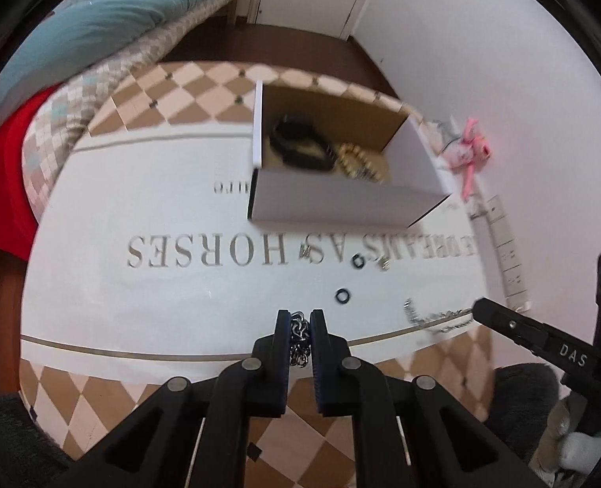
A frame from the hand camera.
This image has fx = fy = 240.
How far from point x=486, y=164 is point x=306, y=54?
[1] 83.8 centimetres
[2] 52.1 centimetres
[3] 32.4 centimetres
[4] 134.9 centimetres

4

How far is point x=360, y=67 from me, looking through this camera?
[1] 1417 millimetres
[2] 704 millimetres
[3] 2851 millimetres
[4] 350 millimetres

1

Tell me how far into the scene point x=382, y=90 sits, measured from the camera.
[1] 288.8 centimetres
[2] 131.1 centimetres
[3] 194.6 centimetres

2

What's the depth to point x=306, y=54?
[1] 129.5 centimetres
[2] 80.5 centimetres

1

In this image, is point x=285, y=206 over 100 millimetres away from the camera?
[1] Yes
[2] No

1

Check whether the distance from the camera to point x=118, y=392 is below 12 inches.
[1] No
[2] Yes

2

